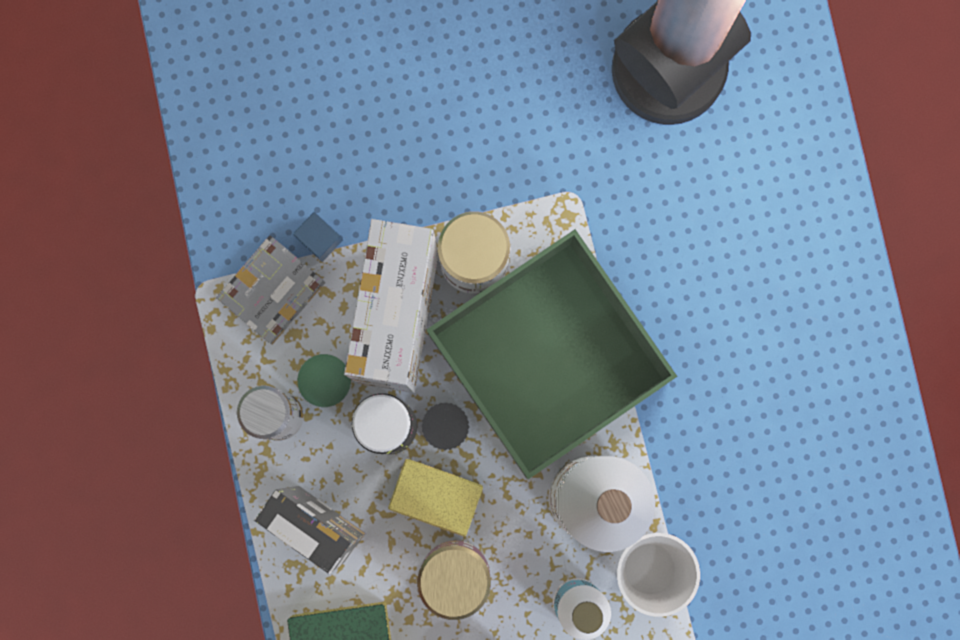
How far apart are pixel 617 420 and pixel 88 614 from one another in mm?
1257

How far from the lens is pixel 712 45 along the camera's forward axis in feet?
4.967

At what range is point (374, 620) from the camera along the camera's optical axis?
5.399ft

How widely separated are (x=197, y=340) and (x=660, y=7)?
136.0 centimetres

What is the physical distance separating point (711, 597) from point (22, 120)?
5.104 feet

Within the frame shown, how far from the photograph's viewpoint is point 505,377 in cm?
170.1

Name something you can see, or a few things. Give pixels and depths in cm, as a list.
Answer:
- ball (323,380): 164.6 cm
- box (309,527): 149.3 cm

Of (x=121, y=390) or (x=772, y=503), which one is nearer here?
(x=772, y=503)

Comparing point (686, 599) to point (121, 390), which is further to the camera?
point (121, 390)

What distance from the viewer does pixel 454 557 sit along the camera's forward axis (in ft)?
5.177

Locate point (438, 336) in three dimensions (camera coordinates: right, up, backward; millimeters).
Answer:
(-45, -18, -1705)

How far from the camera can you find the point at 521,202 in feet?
5.649

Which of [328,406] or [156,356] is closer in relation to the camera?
[328,406]

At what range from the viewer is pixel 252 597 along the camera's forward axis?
8.544 ft

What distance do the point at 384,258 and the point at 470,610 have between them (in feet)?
1.188

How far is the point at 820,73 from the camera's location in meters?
1.735

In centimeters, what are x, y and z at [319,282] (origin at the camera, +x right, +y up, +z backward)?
(-17.1, 4.0, -168.8)

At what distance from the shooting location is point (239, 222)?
5.640 feet
